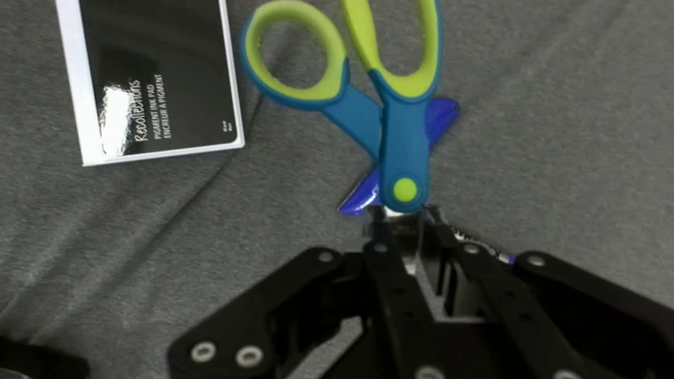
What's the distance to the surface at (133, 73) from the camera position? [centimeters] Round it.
30cm
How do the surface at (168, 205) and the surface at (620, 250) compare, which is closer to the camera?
The surface at (168, 205)
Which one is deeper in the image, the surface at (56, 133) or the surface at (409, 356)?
The surface at (56, 133)
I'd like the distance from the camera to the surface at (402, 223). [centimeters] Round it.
16cm
